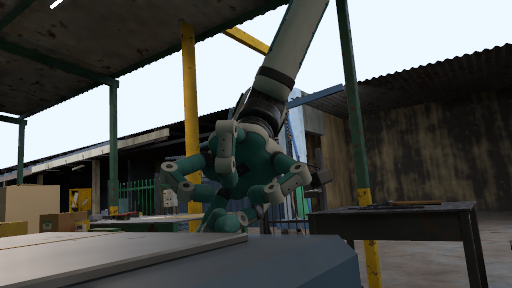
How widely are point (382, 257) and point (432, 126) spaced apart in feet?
27.238

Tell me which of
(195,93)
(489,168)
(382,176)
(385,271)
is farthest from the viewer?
(382,176)

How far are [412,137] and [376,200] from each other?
260.9cm

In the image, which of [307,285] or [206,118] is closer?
[307,285]

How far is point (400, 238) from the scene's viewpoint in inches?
71.89

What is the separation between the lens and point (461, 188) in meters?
10.892

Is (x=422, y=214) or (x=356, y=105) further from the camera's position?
(x=356, y=105)

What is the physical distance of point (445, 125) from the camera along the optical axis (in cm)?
1130.8

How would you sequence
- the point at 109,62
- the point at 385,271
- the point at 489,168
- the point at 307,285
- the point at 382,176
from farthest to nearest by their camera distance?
1. the point at 382,176
2. the point at 489,168
3. the point at 109,62
4. the point at 385,271
5. the point at 307,285

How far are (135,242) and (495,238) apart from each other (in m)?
6.975

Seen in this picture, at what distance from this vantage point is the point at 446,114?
37.136 ft

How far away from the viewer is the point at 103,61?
5623 mm

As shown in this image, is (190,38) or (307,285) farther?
(190,38)

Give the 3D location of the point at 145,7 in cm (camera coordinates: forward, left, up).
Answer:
(422.8, 139.0, 171.8)

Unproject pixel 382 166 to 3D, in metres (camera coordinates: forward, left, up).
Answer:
(12.375, -4.659, -0.829)

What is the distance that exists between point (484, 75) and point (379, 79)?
9.710ft

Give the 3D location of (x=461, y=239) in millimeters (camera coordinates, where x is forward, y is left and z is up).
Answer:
(1665, -1018, -473)

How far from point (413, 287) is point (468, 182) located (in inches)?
362.45

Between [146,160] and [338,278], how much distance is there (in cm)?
1996.1

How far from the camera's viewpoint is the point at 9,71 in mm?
5914

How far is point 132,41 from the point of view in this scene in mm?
5040

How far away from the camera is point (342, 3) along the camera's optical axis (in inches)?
140.97

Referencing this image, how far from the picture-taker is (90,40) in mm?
5031
